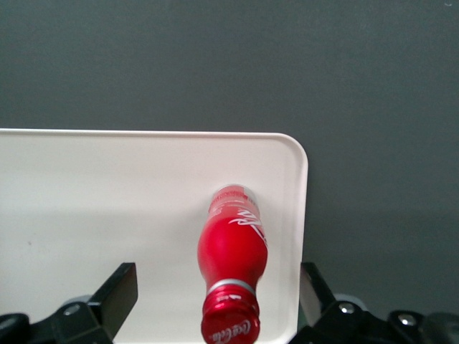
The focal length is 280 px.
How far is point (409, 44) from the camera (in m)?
0.278
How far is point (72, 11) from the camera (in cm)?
26.9
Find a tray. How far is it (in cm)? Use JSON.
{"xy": [108, 208], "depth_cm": 30.6}
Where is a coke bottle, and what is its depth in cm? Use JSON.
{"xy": [231, 259], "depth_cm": 16.1}
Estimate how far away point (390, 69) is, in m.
0.282
